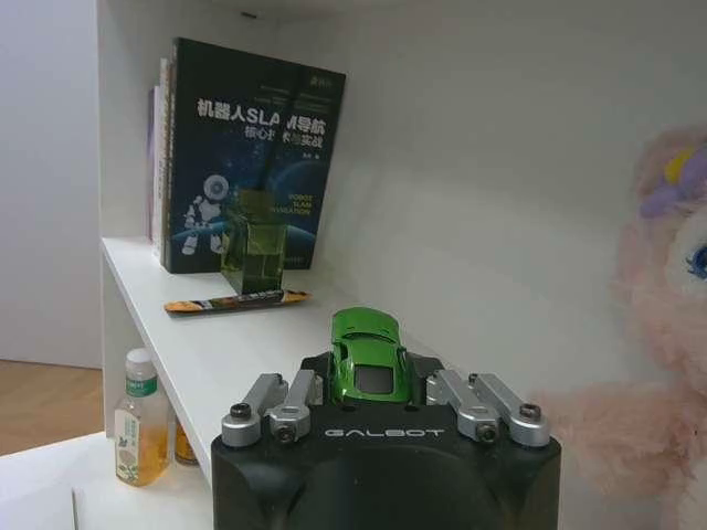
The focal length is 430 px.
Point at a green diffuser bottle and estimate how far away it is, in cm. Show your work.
Position in the image: (254, 237)
Edge pixels: (249, 292), (260, 190)
Size in pixels = √((260 - 249)² + (292 - 190)²) = 103 px
Actual size ≈ 11.3 cm
Distance from the camera = focal length × actual size / size in pixels = 430 × 11.3 / 103 = 47.2 cm
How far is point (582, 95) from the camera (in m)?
0.29
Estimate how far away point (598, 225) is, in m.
0.29
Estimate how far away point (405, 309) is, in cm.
45.2
